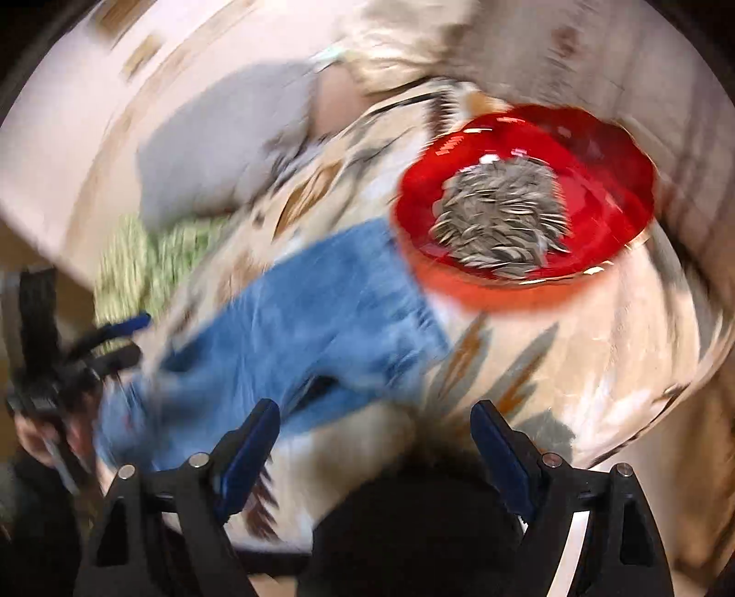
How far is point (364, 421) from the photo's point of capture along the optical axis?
0.181 m

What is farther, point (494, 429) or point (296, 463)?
point (296, 463)

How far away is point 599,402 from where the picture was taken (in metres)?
0.115

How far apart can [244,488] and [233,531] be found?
23.8 centimetres

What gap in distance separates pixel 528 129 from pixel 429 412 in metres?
0.249

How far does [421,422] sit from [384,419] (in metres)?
0.026

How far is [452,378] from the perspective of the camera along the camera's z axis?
0.544 ft

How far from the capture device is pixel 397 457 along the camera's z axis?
0.530 ft

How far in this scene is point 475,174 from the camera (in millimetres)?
215

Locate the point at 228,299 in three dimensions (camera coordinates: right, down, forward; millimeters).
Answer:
(-215, -36, 384)

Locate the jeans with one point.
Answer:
(312, 321)

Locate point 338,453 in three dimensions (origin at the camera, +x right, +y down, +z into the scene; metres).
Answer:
(-0.023, 0.090, 0.180)

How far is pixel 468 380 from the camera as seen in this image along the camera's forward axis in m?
0.161

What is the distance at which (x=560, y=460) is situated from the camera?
6.5 centimetres

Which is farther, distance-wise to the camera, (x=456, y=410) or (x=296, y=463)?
(x=296, y=463)

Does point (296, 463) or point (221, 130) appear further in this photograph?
point (221, 130)

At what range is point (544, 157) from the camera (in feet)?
0.583

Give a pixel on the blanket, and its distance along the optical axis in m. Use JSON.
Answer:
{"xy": [574, 349], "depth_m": 0.134}

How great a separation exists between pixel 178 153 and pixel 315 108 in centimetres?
35.4
